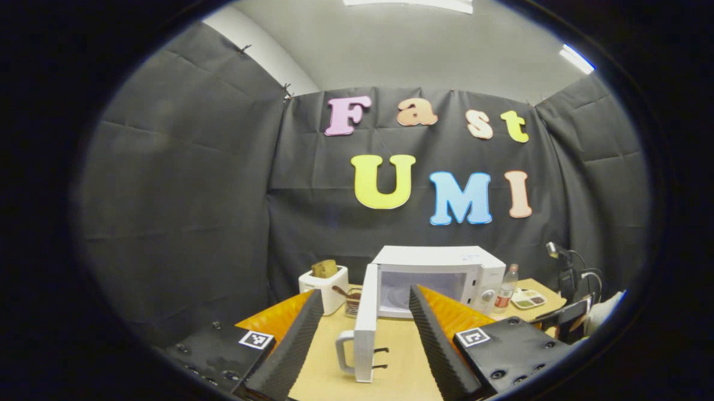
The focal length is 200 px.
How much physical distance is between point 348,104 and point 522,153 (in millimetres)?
1281

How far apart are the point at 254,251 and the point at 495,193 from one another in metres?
1.416

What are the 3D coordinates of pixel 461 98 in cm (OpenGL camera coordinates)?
(75.3, 86.0, -105.8)

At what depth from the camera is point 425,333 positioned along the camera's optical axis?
0.084 metres

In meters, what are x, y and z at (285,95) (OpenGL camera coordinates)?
(-0.598, 0.985, -1.277)

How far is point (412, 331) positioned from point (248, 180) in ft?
3.635

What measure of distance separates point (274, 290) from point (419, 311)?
121.8cm

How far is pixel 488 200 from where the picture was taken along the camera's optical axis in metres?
0.912

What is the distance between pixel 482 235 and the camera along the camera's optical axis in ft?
2.915

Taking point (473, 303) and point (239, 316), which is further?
point (239, 316)

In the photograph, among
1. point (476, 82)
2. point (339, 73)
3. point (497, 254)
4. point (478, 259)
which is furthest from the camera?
point (339, 73)

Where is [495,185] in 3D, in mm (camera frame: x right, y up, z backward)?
(815, 107, -912)

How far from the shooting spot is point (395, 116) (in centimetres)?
112.7

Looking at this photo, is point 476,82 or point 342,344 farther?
point 476,82

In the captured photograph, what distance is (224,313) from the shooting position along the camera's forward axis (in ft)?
1.987

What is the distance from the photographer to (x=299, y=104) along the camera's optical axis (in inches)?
50.35

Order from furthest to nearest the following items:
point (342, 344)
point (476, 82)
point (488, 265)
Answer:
1. point (476, 82)
2. point (488, 265)
3. point (342, 344)

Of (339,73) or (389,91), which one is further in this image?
(339,73)

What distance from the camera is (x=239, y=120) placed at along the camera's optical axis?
87.4 centimetres

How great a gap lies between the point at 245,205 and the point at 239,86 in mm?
859

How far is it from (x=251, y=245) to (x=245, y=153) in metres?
0.581

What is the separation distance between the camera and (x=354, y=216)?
1024 mm

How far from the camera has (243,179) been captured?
906mm
